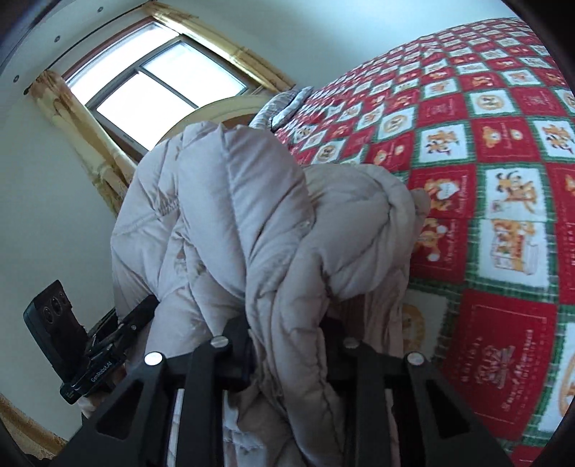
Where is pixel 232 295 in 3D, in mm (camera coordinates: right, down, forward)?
(-24, 25, 105)

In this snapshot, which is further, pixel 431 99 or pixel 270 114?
pixel 270 114

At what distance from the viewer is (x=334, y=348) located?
0.077 m

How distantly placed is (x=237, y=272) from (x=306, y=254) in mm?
34

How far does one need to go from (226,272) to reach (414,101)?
45.0 centimetres

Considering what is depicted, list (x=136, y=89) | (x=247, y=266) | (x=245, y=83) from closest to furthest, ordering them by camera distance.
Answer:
(x=247, y=266) < (x=136, y=89) < (x=245, y=83)

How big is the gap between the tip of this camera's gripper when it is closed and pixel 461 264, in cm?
15.2

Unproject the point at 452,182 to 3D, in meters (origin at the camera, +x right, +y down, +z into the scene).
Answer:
(0.189, -0.069, 0.181)

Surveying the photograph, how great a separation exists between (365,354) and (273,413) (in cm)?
4.9

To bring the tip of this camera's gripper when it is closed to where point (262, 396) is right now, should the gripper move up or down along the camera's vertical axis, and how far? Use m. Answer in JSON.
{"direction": "down", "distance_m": 0.029}

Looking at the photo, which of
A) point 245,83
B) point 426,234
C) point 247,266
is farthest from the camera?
point 245,83

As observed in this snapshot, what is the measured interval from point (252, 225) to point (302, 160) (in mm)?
492

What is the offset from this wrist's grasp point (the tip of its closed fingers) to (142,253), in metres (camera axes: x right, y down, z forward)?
(-0.118, -0.029, 0.030)

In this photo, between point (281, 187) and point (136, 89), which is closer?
point (281, 187)

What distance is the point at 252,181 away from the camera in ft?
0.319

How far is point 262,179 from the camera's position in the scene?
9.8cm

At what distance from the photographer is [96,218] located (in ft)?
3.215

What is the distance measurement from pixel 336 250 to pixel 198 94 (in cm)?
189.9

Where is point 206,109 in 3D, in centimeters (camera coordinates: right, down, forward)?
(-52.1, -95.2, 126.6)

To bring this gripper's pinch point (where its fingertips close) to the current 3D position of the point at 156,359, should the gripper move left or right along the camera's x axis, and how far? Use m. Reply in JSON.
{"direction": "left", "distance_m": 0.048}

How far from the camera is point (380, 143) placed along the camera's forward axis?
0.324 meters

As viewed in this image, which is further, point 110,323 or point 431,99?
point 431,99

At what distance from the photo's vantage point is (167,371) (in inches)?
2.52

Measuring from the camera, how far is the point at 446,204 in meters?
0.177

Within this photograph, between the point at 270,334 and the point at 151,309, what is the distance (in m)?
0.154

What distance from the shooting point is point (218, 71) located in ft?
4.759

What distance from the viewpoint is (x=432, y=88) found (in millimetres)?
273
